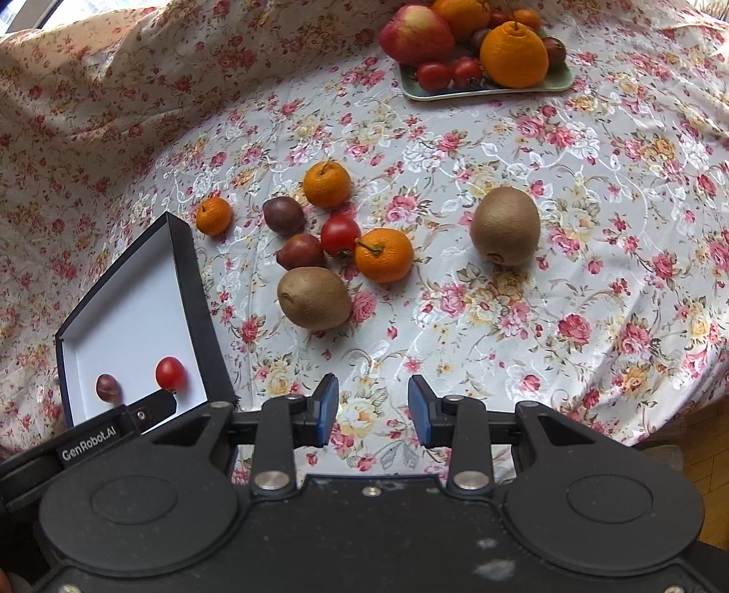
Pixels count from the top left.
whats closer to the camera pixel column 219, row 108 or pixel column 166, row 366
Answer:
pixel column 166, row 366
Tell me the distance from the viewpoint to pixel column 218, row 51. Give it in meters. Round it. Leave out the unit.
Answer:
0.32
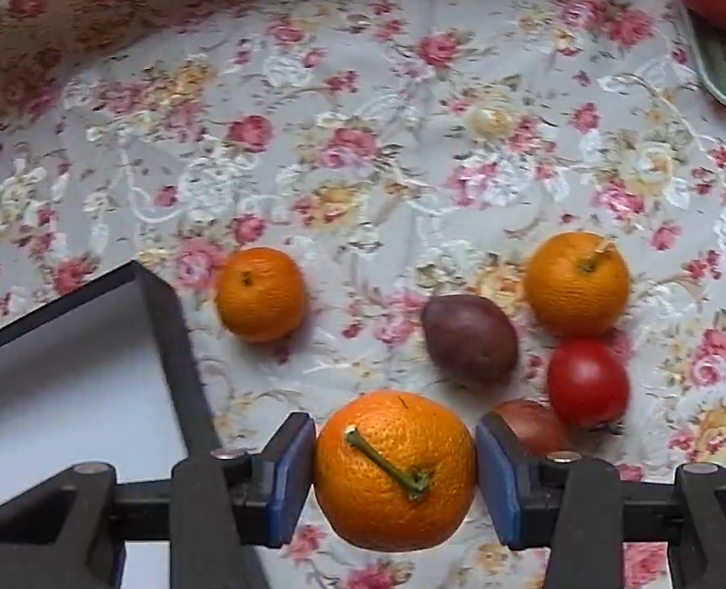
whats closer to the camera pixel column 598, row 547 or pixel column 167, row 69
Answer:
pixel column 598, row 547
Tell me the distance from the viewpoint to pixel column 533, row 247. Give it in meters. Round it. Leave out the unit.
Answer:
0.27
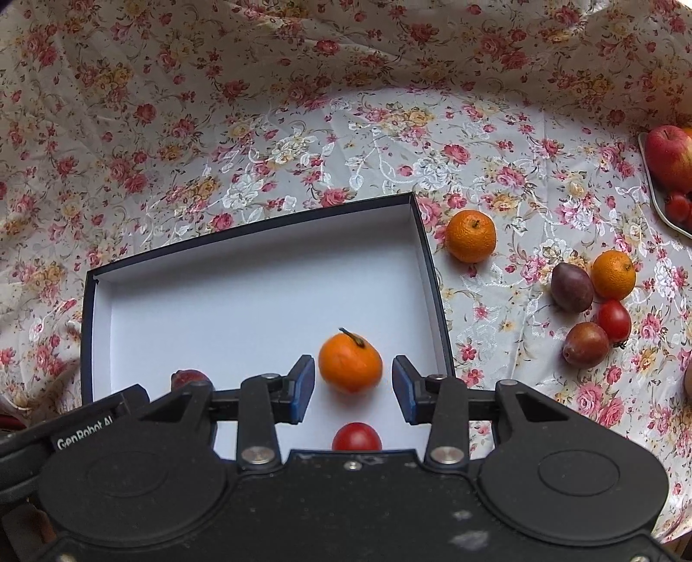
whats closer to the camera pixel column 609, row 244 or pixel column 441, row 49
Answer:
pixel column 609, row 244
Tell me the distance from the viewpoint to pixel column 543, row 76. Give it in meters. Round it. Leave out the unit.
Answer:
0.26
